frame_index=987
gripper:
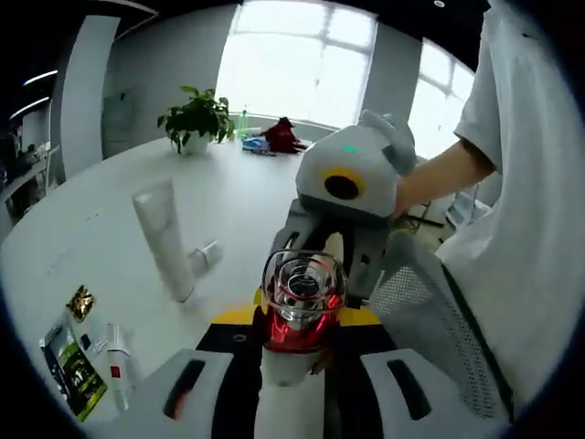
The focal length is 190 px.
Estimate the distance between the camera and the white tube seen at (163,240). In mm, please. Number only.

154

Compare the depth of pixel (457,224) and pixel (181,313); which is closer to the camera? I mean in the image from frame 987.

pixel (181,313)

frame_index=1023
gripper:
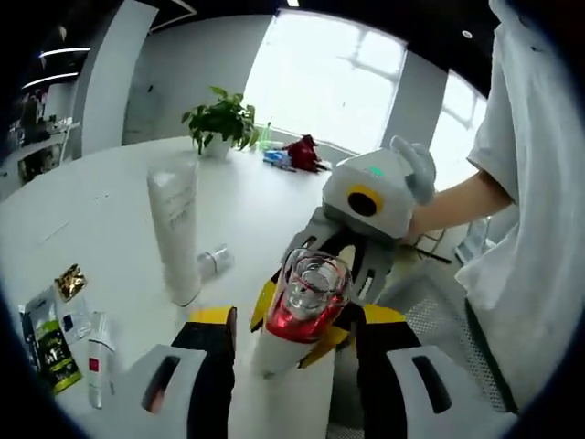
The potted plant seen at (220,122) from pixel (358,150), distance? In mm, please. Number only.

1848

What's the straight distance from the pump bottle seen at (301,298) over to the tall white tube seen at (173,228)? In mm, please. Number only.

115

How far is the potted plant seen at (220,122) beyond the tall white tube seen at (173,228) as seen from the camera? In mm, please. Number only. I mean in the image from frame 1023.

600

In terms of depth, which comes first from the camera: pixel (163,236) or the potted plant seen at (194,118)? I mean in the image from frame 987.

pixel (163,236)

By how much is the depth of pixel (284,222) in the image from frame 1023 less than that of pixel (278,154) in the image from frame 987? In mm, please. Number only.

549

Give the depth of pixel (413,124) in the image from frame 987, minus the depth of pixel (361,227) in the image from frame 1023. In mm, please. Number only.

1798

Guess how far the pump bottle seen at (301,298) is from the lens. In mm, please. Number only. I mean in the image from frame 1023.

97

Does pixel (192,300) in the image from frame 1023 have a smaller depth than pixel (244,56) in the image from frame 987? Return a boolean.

True

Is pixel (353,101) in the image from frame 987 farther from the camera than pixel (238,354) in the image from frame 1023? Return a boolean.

True

